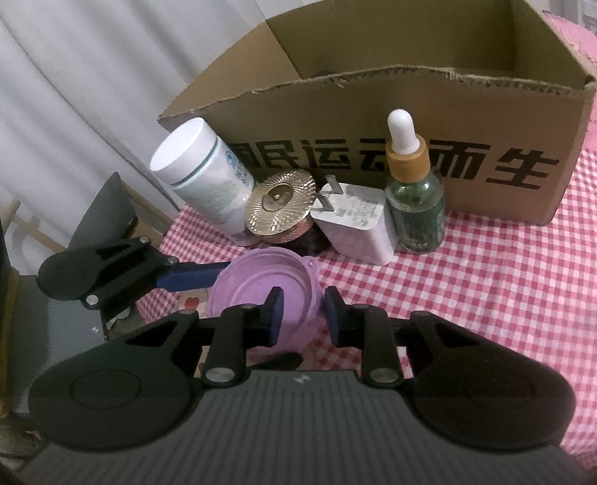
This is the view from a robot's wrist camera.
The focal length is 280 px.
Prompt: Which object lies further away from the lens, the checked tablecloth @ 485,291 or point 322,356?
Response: point 322,356

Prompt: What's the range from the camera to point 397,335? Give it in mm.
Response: 88 mm

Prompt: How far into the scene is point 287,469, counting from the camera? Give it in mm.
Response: 32 mm

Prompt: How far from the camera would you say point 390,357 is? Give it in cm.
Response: 6.5 cm

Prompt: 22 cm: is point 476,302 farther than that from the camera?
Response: no

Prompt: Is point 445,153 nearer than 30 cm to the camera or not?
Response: yes

